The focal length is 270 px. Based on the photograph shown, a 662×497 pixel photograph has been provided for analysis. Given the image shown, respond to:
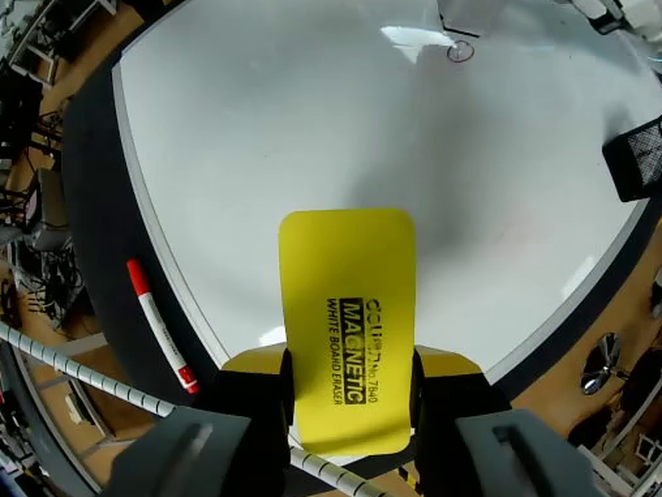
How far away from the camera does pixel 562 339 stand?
0.633 feet

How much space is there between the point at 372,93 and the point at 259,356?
0.702ft

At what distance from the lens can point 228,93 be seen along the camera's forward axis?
21.9cm

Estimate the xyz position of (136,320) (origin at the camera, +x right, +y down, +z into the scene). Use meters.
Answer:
(-0.210, 0.080, 0.234)

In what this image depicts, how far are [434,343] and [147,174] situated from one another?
0.309 m

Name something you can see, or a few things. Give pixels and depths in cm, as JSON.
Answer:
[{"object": "eraser", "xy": [347, 328], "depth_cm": 8.8}]

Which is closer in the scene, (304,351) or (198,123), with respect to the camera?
(304,351)

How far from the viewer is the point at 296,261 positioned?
0.090 m

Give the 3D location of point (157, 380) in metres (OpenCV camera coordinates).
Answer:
(-0.193, 0.147, 0.233)

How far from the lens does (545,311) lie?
19.1 centimetres

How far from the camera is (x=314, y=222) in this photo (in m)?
0.091

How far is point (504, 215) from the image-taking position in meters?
0.195

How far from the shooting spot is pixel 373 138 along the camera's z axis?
206 millimetres

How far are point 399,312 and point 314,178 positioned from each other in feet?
0.486

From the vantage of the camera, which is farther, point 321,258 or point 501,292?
point 501,292

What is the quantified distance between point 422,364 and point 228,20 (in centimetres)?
36.6

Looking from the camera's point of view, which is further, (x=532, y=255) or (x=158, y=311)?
(x=158, y=311)

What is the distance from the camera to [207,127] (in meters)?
0.220
